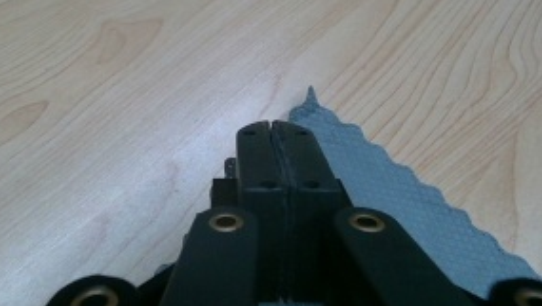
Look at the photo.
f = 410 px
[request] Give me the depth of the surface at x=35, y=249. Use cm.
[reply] 14.1
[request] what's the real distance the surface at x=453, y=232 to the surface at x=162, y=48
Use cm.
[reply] 14.7
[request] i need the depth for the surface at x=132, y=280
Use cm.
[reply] 14.3
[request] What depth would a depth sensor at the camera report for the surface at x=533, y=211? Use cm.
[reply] 18.5
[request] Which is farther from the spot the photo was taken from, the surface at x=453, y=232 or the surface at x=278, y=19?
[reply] surface at x=278, y=19
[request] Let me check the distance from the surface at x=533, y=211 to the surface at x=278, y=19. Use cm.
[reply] 14.2
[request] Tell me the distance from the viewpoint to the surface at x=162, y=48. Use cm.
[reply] 18.8
